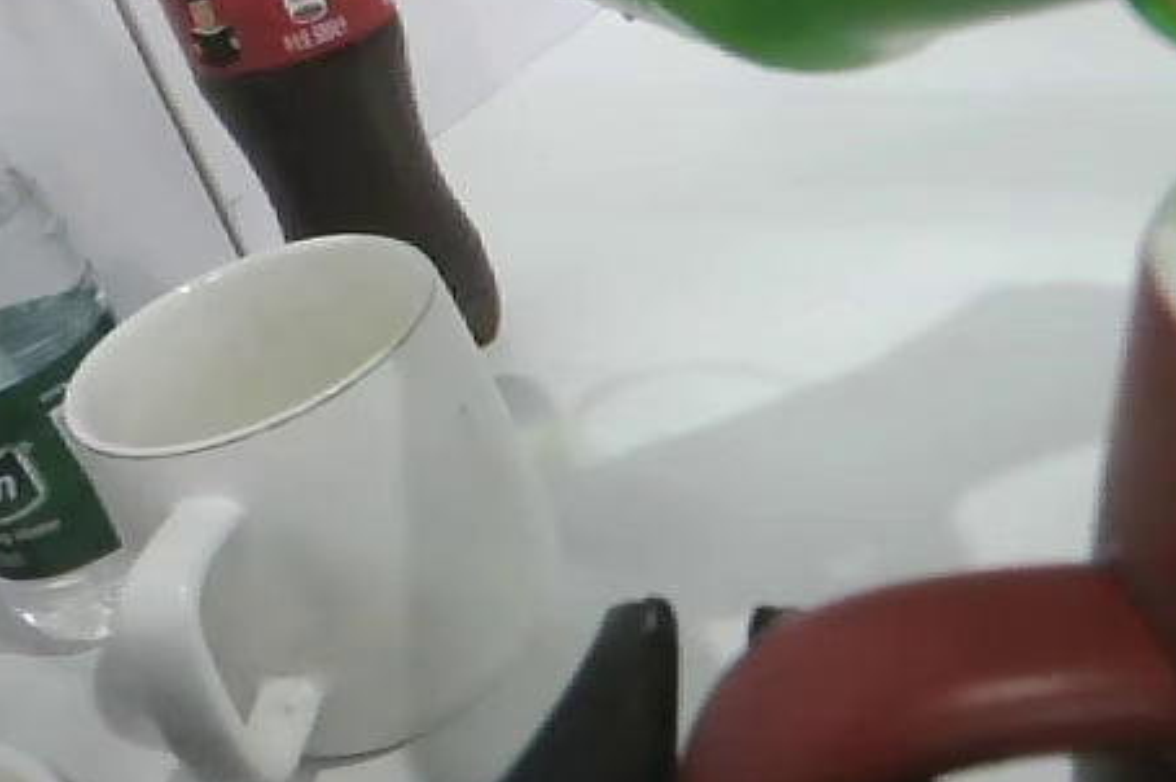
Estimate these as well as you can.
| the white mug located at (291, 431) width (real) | 3.5 inches. |
